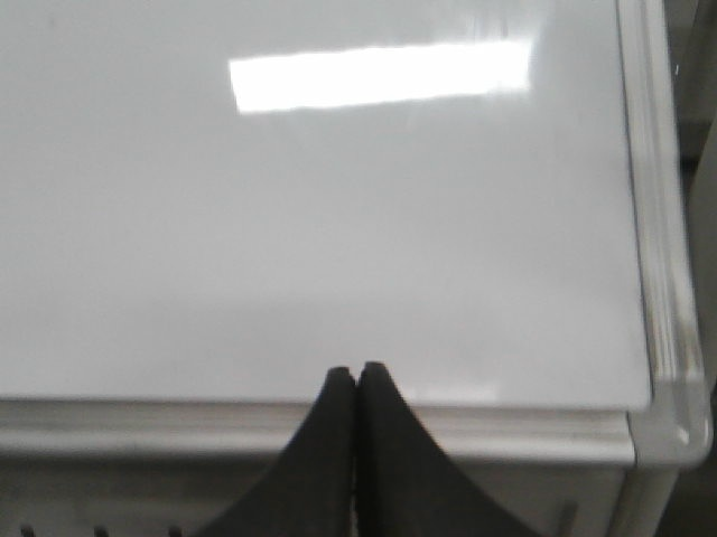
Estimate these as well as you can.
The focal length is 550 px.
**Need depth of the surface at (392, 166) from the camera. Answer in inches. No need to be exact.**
9in.

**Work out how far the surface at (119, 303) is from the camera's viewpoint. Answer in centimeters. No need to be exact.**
22cm.

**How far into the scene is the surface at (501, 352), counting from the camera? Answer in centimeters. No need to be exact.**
22cm.

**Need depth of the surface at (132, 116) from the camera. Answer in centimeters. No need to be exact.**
24cm.

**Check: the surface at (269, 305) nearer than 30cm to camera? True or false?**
True.

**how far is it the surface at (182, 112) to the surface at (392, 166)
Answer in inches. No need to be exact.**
4in.

